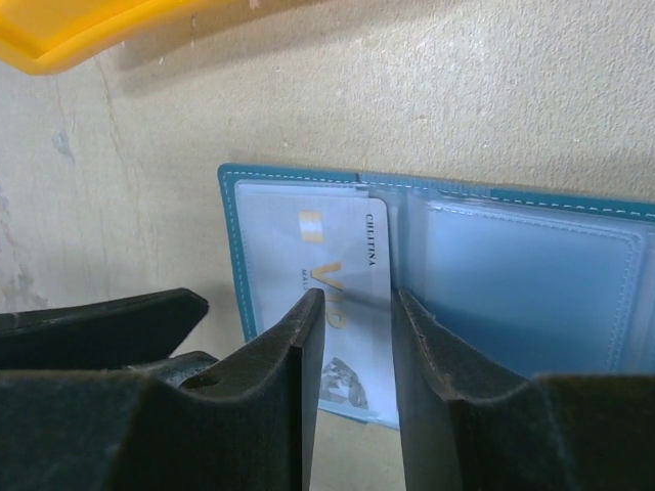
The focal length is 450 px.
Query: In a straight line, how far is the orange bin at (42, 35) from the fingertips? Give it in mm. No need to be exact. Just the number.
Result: 134
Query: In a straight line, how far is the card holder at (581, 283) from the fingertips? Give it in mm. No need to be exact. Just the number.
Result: 68
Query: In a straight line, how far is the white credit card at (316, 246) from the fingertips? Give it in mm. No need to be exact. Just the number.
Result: 23
